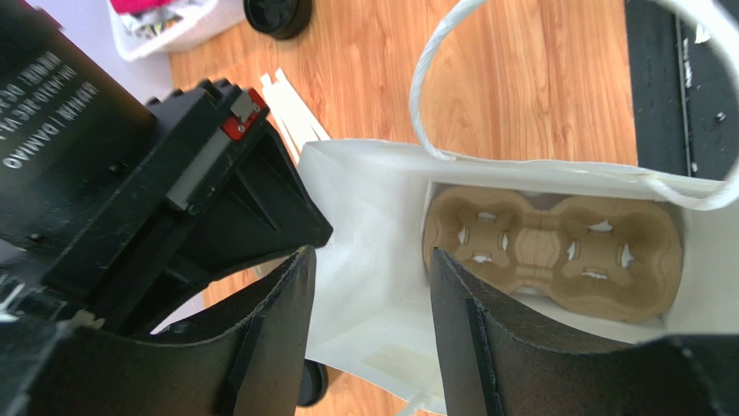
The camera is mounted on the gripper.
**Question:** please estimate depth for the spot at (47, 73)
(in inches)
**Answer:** 3.9 inches

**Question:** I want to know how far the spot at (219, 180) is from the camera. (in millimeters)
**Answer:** 127 millimeters

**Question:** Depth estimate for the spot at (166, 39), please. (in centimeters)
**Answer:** 55.6 centimeters

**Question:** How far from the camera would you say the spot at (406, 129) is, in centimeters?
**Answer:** 47.3 centimeters

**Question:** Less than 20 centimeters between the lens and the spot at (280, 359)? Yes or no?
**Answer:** yes

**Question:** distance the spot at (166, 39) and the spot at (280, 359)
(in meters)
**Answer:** 0.606 meters

